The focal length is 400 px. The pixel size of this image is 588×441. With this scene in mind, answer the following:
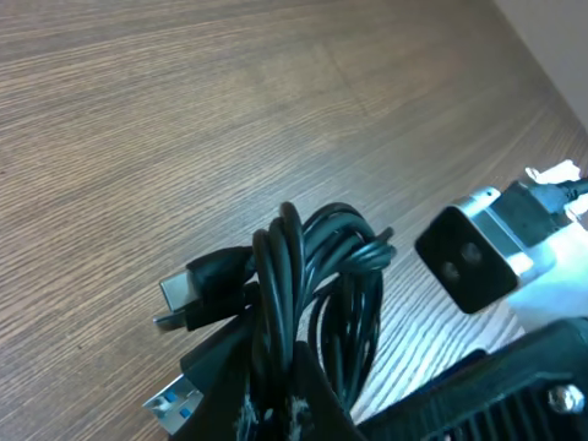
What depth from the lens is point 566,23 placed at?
2.135ft

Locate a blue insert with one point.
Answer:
(173,404)

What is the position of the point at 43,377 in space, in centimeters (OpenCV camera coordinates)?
(-12.9, 8.1, 19.6)

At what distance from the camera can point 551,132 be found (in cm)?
62.8

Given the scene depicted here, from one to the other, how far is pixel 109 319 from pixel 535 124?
63.8cm

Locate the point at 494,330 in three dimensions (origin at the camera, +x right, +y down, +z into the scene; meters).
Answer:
(0.194, 0.106, 0.392)

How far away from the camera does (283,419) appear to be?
0.094 meters

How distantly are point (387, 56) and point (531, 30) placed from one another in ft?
1.269

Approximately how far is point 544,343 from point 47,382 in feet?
0.721

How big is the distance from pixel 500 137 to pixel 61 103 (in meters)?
0.511

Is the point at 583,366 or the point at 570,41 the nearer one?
the point at 583,366

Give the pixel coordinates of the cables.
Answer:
[304, 294]

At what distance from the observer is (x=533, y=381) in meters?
0.112

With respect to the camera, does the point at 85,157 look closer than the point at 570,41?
Yes

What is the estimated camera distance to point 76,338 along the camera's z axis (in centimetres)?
21.0

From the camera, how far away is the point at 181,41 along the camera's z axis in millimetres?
320

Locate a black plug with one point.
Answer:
(189,288)

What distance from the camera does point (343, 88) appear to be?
404mm

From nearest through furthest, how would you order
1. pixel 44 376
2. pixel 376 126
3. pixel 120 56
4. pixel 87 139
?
pixel 44 376 → pixel 87 139 → pixel 120 56 → pixel 376 126

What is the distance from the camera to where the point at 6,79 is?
238 millimetres
